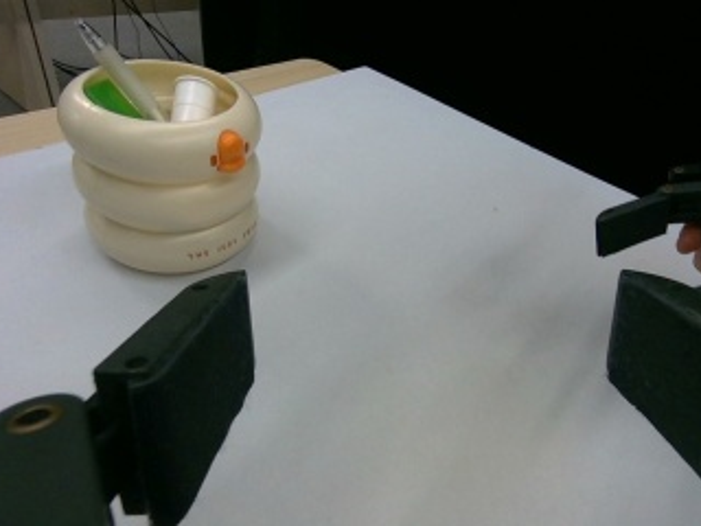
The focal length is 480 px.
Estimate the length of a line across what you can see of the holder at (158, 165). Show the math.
Physical size ≈ 12.7 cm
Edges: (158, 62), (158, 270)
Size in the image = 270 - 62 = 208 px
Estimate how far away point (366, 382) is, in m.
0.26
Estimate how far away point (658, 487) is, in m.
0.25
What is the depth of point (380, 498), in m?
0.22
